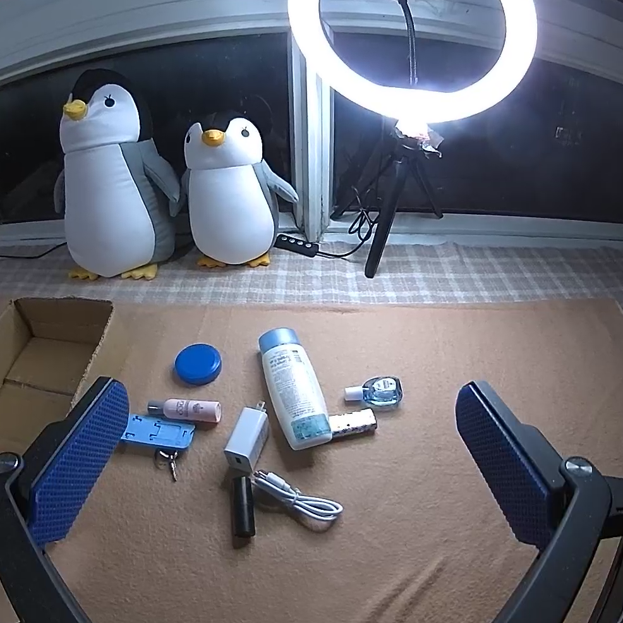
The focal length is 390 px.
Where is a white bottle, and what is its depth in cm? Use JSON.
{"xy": [294, 388], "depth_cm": 34.6}
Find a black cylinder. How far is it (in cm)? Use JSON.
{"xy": [242, 509], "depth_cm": 26.7}
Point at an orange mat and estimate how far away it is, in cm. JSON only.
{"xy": [415, 555], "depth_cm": 23.7}
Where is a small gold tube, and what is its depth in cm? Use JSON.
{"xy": [352, 424], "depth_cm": 33.5}
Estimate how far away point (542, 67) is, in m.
0.466
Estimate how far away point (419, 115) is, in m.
0.421
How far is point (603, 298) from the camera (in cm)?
46.4
